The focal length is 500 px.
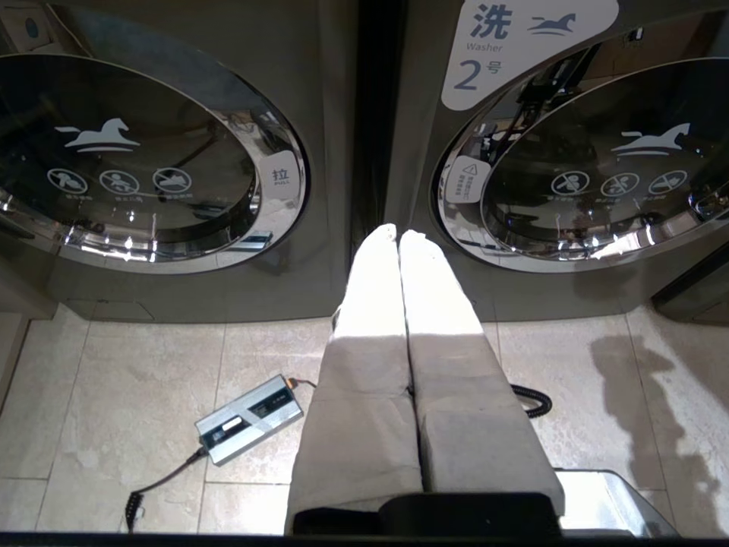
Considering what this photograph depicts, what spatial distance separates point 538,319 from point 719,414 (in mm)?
448

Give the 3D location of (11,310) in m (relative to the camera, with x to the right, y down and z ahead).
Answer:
(-0.800, 0.083, 1.106)

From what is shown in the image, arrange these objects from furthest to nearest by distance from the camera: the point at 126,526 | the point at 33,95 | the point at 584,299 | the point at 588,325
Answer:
1. the point at 588,325
2. the point at 584,299
3. the point at 126,526
4. the point at 33,95

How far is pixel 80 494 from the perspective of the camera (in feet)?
3.341

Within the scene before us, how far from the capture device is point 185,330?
117.9 centimetres

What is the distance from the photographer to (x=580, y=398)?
1.154 meters

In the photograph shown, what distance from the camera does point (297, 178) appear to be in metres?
0.714

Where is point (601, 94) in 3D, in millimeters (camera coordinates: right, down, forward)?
(276, -209, 591)

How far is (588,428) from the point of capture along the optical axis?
112.4 cm

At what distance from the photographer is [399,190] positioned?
757 mm

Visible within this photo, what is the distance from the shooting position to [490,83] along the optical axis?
1.827 ft

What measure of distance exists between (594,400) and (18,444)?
4.224 ft

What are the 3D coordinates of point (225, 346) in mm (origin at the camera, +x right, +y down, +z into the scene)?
(-326, 172, 1167)

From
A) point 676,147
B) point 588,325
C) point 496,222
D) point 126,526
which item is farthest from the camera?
point 588,325

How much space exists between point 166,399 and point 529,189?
0.879 metres

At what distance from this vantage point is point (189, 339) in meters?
1.171

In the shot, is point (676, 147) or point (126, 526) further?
point (126, 526)

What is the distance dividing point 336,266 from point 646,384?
2.584 ft

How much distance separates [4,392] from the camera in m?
1.096

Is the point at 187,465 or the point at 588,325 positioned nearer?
the point at 187,465

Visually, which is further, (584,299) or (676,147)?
(584,299)

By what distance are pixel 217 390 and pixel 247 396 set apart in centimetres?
9.6

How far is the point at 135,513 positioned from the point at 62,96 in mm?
827
